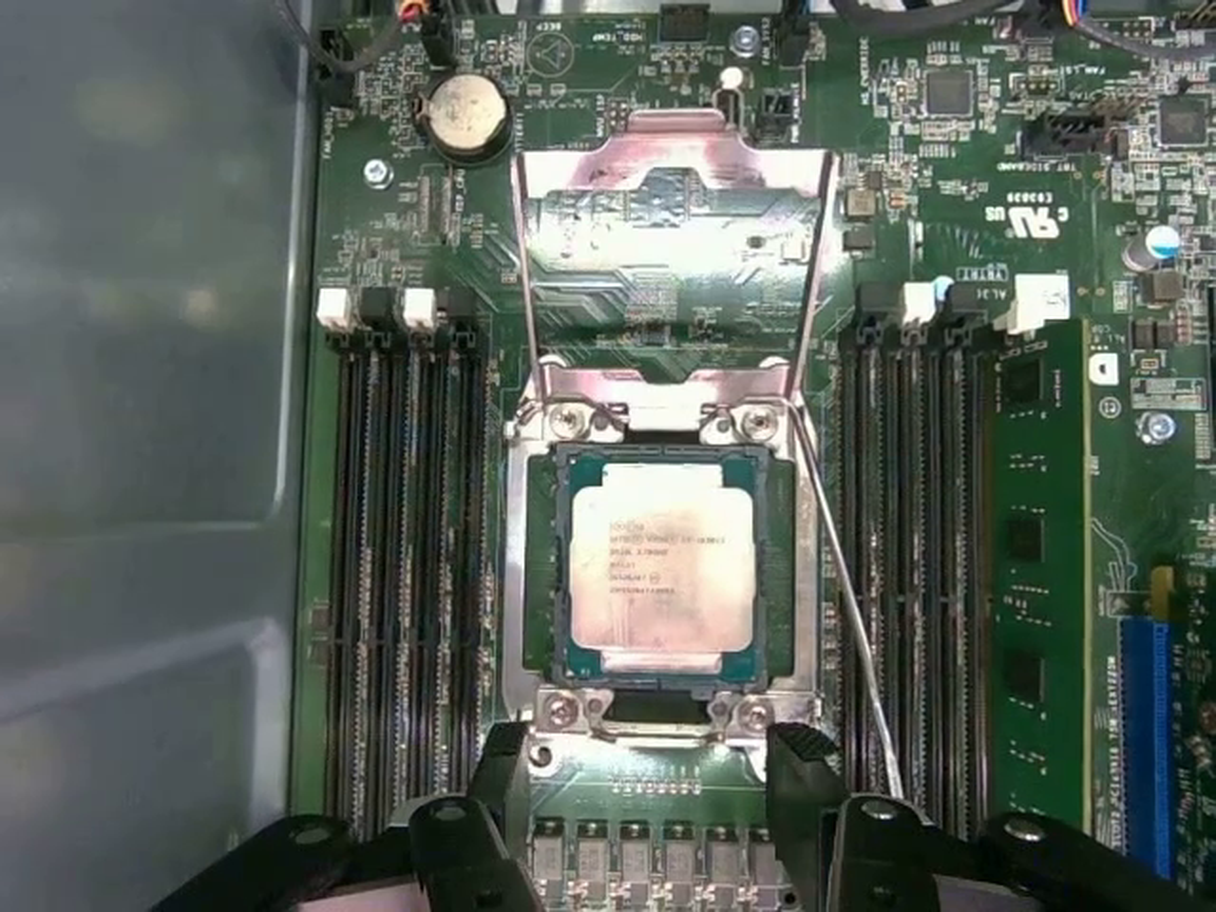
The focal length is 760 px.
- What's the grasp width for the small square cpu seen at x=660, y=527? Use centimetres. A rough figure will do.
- 5 cm
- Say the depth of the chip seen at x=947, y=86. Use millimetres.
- 190 mm
